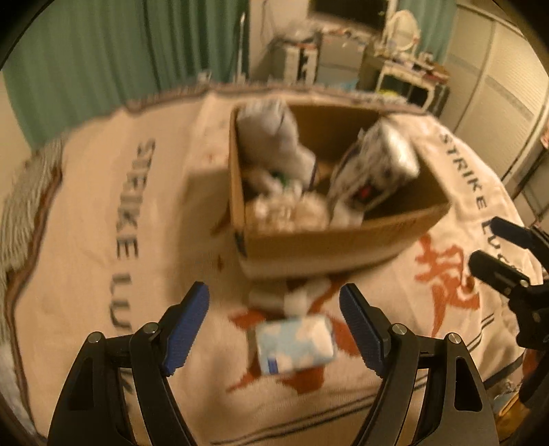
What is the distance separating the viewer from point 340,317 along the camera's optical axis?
8.07 inches

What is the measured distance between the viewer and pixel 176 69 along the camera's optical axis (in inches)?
54.91

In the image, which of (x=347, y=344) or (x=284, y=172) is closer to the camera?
(x=347, y=344)

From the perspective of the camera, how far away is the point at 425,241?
26.1 cm

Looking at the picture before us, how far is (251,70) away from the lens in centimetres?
155.1

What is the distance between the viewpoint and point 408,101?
1.711 metres

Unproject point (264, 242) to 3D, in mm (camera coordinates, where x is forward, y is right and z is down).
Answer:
(141, -5, 7)

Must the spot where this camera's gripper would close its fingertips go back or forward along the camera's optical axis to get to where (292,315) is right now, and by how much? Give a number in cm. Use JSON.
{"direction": "forward", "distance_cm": 6.5}

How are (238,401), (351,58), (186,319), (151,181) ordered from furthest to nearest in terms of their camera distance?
1. (351,58)
2. (151,181)
3. (238,401)
4. (186,319)

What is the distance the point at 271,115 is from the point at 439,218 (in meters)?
0.200

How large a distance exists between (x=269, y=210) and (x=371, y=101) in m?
0.525

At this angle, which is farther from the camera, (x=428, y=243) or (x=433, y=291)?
(x=428, y=243)

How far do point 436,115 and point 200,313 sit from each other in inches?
108.61

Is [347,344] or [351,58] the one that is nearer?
[347,344]

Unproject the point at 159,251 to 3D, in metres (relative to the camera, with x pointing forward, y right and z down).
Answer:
(0.247, -0.147, 0.027)

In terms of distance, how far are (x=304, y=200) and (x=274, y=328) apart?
13.8 cm

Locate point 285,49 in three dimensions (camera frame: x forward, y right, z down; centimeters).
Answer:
(114.0, 9.8, -135.0)

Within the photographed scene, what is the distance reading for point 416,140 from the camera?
0.385m

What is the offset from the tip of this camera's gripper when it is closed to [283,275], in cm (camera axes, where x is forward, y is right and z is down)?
(7.2, 1.1, 0.8)

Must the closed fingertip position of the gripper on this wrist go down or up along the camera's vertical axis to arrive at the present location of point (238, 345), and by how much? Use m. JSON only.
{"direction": "down", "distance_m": 0.082}

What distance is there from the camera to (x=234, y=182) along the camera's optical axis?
15.9cm

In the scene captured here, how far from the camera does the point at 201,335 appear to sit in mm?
197

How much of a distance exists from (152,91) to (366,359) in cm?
215.2

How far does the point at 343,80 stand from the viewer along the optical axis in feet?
4.564

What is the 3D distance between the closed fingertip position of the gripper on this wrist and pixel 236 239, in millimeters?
42

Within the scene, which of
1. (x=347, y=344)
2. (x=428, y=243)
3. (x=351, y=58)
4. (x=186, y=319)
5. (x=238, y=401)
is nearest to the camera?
(x=186, y=319)

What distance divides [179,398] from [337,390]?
0.161 m
